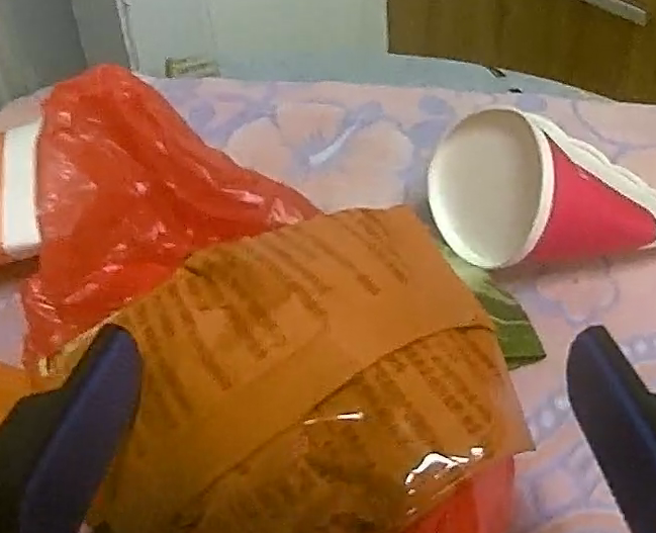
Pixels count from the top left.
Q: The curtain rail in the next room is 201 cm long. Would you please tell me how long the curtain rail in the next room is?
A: 201 cm
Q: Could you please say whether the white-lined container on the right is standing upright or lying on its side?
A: Lying on its side
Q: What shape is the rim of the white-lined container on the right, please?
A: The rim of the container is round.
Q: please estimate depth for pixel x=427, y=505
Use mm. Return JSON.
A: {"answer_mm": 97}
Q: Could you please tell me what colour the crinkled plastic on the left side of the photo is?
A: The crinkled plastic on the left is red.
